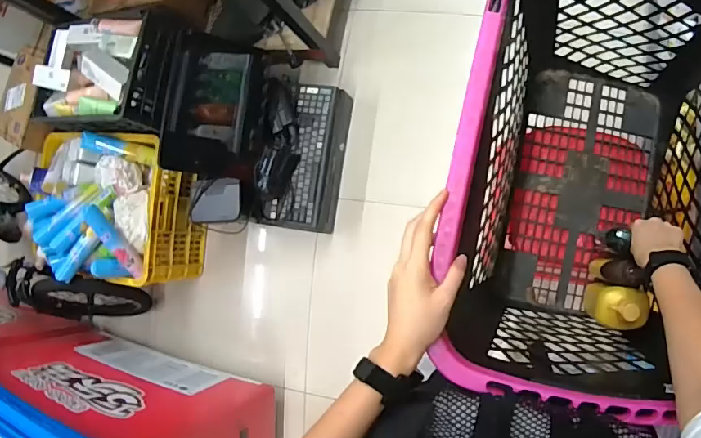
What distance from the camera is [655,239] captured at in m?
0.534

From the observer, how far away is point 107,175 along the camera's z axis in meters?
1.339

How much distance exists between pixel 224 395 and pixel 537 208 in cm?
94.7

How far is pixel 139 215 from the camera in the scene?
51.52 inches

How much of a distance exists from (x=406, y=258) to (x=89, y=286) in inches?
54.84

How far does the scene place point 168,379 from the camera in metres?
1.303

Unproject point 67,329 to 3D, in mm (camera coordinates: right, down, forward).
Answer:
(-951, 342, 1428)

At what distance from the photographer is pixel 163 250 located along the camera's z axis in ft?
4.582

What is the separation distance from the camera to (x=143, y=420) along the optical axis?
1032 millimetres

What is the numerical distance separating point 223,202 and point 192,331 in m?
0.570

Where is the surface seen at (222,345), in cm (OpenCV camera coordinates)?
(-43.5, 40.4, 158.0)

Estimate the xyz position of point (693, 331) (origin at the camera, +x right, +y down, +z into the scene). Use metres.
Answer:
(0.306, 0.106, 0.371)

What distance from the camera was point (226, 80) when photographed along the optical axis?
7.643ft

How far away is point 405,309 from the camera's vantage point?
0.471m

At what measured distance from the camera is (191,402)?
1.193 metres

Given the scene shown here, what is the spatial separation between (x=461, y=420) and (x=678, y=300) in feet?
0.825
